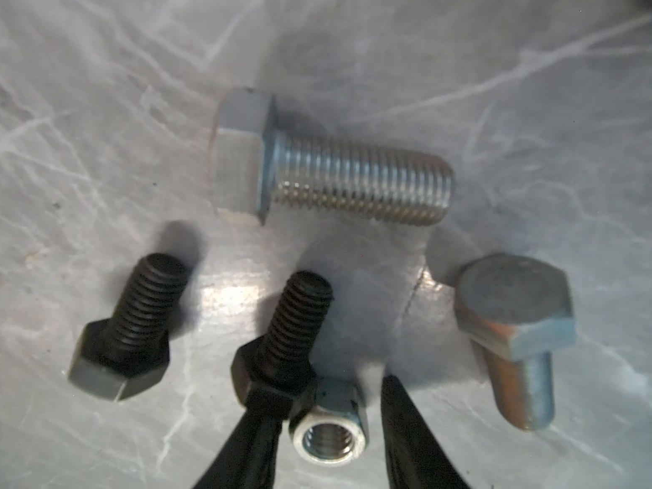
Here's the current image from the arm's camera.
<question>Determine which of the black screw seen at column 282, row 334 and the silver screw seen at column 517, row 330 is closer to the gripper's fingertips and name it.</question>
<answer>The black screw</answer>
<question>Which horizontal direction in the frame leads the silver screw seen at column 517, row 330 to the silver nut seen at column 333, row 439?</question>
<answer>Left</answer>
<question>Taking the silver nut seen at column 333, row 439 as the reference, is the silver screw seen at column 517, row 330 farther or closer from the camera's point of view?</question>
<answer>Closer</answer>
